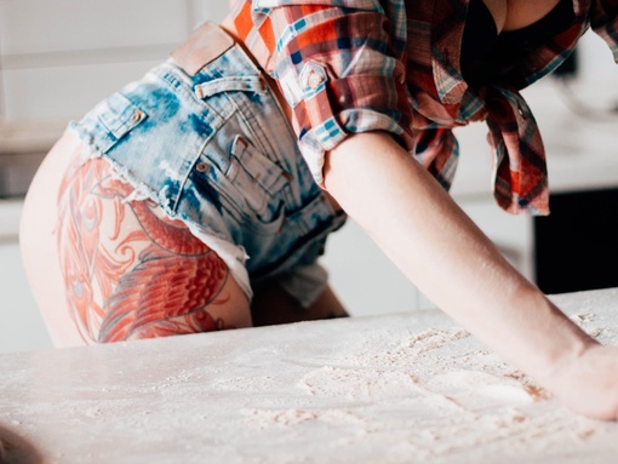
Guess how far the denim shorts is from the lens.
about 1.179 meters

